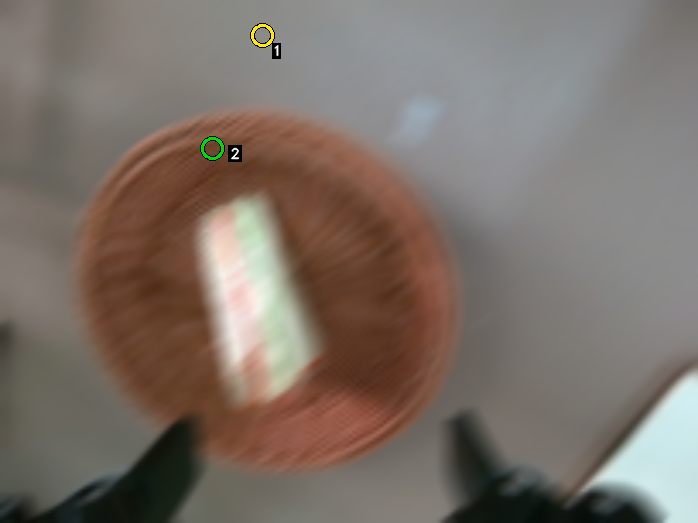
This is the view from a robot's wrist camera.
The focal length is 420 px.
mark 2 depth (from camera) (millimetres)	300
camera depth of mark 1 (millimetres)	318
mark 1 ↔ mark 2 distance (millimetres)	98
